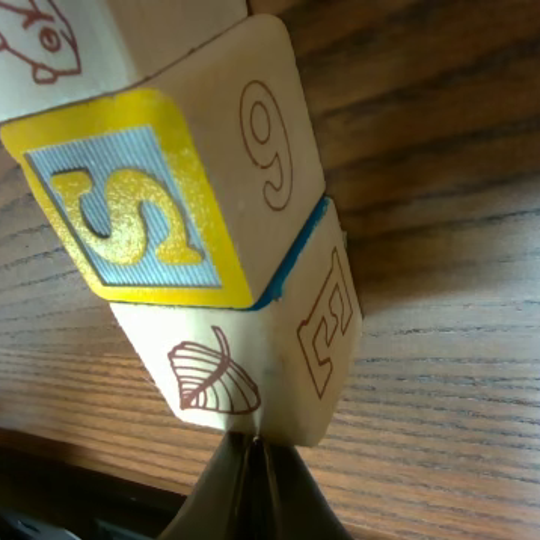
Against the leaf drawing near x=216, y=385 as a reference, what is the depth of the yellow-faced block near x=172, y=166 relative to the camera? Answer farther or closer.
closer
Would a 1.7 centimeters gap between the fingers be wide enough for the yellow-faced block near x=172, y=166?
no
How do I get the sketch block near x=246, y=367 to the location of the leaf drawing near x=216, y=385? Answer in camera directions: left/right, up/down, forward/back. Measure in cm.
left: 0.5 centimeters, down: 0.4 centimeters and forward: 0.6 centimeters
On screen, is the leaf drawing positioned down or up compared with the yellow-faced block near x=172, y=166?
down
